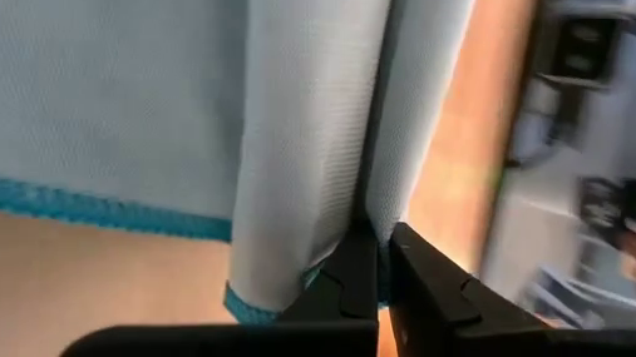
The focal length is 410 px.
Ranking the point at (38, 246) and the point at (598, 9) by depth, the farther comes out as the point at (598, 9).
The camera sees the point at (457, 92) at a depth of 0.21 m.
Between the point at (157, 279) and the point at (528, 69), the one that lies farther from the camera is the point at (528, 69).
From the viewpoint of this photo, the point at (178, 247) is 0.11 m away.
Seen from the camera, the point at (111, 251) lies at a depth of 0.09 m.
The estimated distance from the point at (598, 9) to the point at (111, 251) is 0.29 m.
